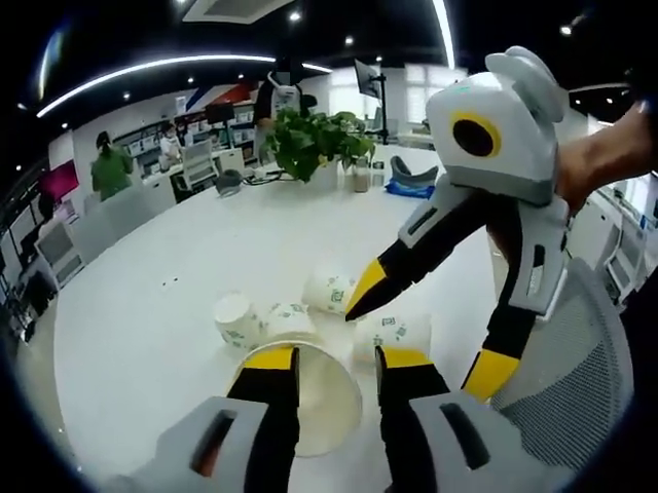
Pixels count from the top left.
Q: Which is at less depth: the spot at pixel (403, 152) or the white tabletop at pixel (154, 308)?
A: Of the spot at pixel (403, 152) and the white tabletop at pixel (154, 308), the camera is closer to the white tabletop at pixel (154, 308).
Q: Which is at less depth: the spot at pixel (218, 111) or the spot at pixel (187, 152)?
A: Of the spot at pixel (218, 111) and the spot at pixel (187, 152), the camera is closer to the spot at pixel (187, 152).
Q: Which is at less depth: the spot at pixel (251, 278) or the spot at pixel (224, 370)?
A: Of the spot at pixel (251, 278) and the spot at pixel (224, 370), the camera is closer to the spot at pixel (224, 370).
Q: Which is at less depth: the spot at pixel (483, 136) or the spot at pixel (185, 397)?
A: Of the spot at pixel (483, 136) and the spot at pixel (185, 397), the camera is closer to the spot at pixel (483, 136).
